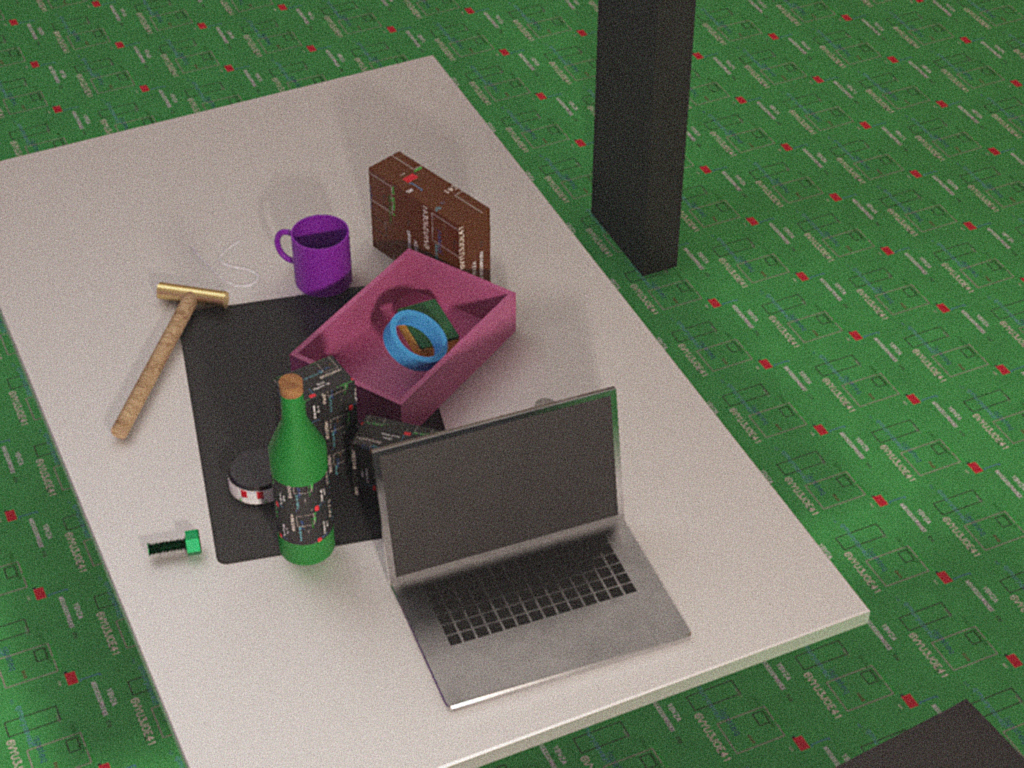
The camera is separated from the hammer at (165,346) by two hundred ninety-five centimetres.
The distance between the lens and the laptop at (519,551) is two hundred sixty-six centimetres.
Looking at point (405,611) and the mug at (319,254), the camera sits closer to point (405,611).
